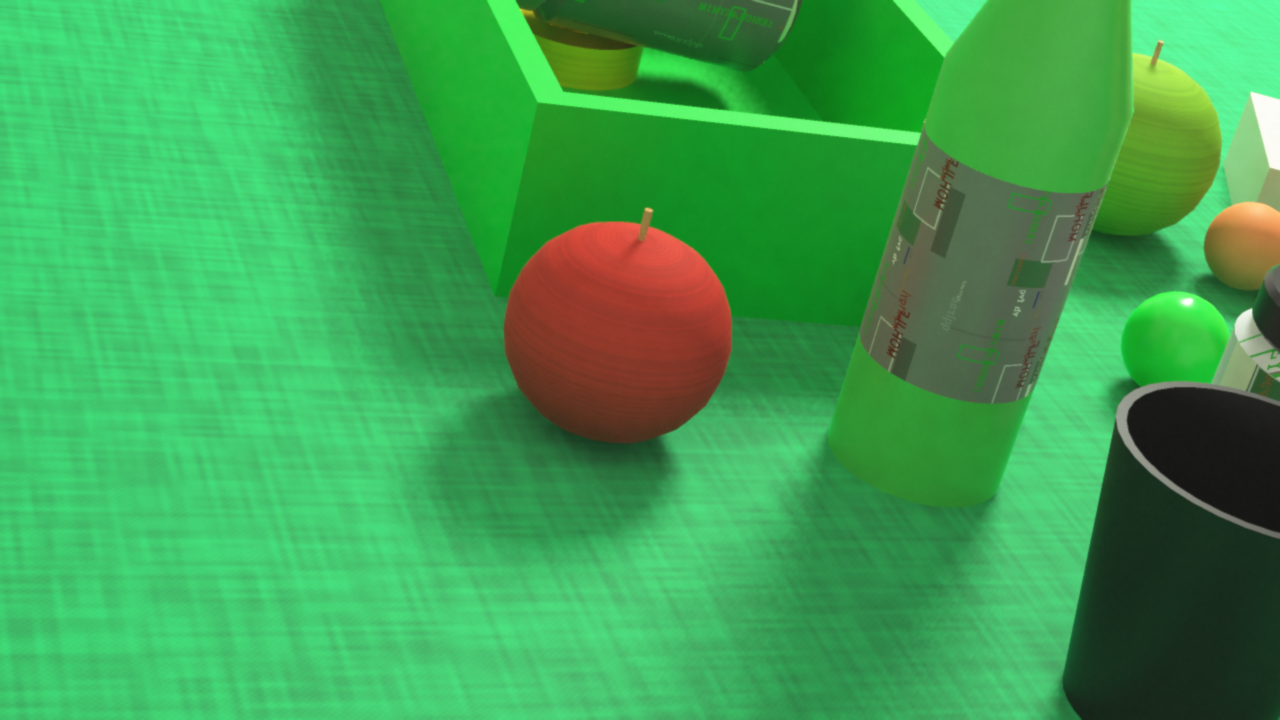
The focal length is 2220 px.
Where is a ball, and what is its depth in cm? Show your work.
Pixel: (1243, 244)
Endpoints: (1242, 203), (1242, 289)
Size in the image = 289 - 203 = 86 px
True size ≈ 3.6 cm
Distance from the camera = focal length · true size / size in the image = 2220 · 3.6 / 86 = 92.9 cm
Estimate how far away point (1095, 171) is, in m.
0.67
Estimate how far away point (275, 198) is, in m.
0.81
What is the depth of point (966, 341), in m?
0.69
